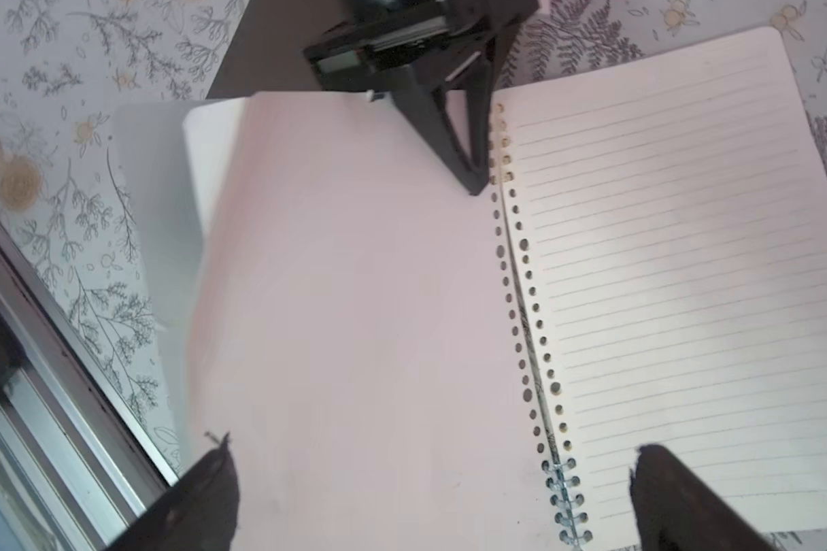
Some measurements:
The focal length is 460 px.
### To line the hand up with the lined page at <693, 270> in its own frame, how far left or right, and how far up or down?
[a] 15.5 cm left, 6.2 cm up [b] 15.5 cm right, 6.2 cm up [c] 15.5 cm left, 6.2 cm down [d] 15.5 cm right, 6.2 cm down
[d]

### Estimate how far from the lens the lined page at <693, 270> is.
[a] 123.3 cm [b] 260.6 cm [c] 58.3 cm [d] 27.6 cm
[d]

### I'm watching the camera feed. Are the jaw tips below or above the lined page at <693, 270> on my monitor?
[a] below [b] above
[a]

